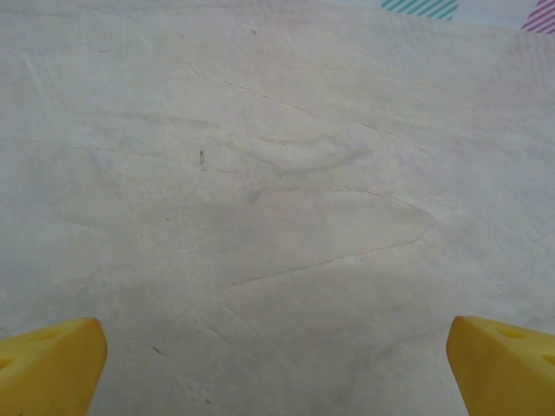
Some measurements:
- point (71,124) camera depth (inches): 8.1
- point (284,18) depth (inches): 13.0
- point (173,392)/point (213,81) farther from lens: point (213,81)
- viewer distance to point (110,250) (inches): 6.1
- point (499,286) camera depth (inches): 6.6
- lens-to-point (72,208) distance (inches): 6.6
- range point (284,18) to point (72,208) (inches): 10.7
